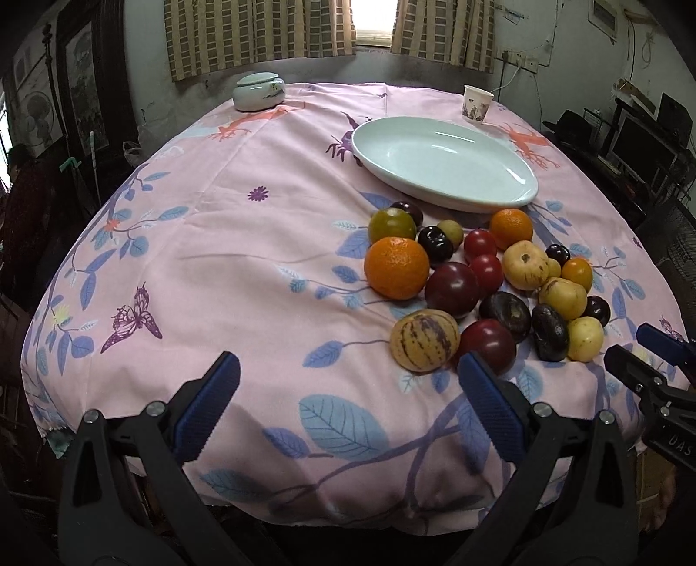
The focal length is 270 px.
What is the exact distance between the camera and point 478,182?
12.00 inches

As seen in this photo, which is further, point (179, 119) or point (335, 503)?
point (179, 119)

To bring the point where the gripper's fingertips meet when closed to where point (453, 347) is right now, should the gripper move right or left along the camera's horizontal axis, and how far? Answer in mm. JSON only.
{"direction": "right", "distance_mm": 60}

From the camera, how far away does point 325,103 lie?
53.6 centimetres

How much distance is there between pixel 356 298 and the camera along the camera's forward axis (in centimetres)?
19.6

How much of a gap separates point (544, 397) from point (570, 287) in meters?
0.09

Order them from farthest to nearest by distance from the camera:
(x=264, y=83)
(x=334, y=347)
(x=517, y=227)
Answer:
(x=264, y=83) > (x=517, y=227) > (x=334, y=347)

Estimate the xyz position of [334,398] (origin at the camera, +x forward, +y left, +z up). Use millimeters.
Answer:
(140, 8, -69)

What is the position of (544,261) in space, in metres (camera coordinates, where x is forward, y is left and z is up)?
(0.180, -0.164, 0.013)

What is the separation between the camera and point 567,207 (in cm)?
28.8

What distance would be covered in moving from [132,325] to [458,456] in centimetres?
25.8

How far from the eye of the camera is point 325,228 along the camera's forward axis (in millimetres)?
246

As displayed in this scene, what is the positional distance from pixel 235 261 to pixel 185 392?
0.489 feet

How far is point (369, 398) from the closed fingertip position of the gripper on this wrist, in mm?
37

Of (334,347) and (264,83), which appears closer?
(334,347)

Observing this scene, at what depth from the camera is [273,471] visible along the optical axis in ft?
0.35

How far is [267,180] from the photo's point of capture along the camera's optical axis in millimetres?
307

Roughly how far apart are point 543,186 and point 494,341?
34.4cm

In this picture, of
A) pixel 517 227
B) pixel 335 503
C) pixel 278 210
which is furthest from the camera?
pixel 278 210

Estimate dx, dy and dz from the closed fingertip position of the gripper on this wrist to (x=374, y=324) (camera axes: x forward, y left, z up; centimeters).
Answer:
(4.5, -1.8, 0.3)

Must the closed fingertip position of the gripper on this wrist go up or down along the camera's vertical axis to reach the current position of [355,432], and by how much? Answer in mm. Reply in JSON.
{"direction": "down", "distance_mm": 48}

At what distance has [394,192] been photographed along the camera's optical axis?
0.28m

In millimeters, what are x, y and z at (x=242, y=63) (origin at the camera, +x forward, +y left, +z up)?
(886, 499, 1002)

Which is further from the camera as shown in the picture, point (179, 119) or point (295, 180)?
point (179, 119)

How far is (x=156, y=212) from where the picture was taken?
27.2 cm

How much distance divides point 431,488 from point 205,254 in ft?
0.82

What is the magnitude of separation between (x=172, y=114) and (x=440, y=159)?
116.2 cm
